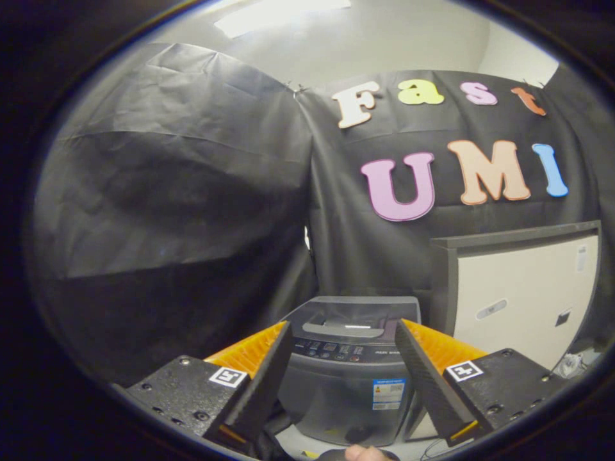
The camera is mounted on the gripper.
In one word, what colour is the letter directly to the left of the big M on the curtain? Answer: Purple
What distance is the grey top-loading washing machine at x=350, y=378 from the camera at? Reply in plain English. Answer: The distance between the lens and the grey top-loading washing machine at x=350, y=378 is 297 mm.
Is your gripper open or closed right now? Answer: It's open
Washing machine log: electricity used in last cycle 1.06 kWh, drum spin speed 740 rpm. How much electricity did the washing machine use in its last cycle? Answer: 1.06 kWh
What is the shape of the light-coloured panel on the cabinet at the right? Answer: Roughly rectangular
